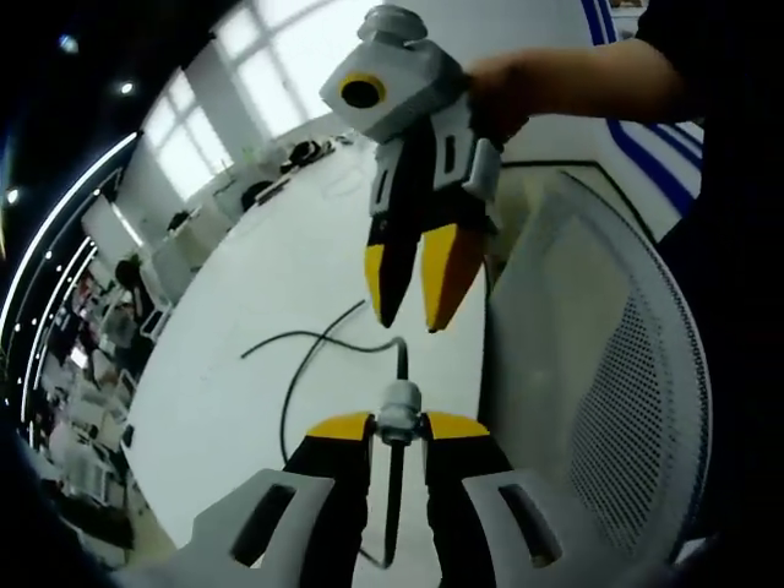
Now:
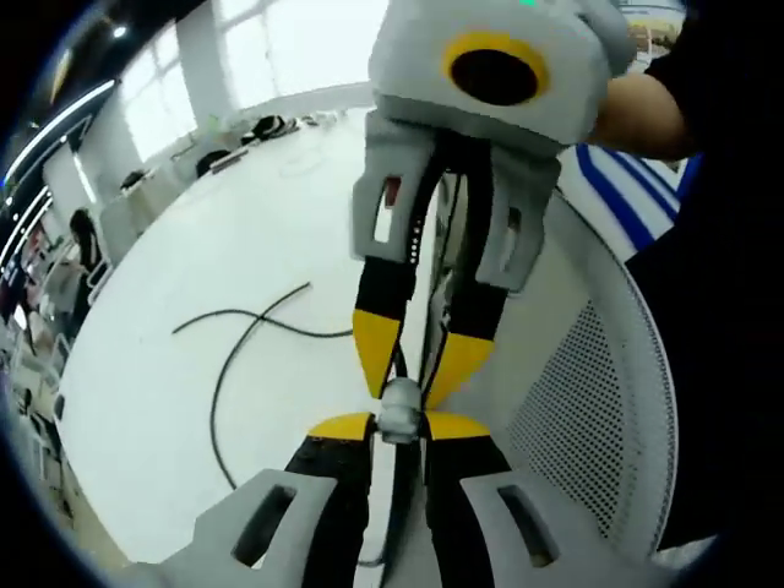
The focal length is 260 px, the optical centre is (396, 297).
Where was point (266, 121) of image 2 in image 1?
[301, 148]
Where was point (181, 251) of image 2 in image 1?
[239, 282]
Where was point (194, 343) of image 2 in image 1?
[260, 366]
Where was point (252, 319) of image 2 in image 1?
[315, 338]
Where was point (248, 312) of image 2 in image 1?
[310, 333]
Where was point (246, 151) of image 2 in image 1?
[288, 179]
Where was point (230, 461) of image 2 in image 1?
hidden
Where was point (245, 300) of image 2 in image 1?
[306, 322]
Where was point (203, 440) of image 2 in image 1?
[274, 457]
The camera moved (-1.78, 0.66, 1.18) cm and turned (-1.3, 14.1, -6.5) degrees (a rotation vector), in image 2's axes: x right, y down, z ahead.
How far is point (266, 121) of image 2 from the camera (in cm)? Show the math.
In image 1: (301, 148)
Lens distortion: too large to triangulate
Estimated depth ≈ 103.2 cm
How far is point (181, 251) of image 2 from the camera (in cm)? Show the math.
In image 1: (239, 282)
Lens distortion: too large to triangulate
Estimated depth ≈ 53.2 cm
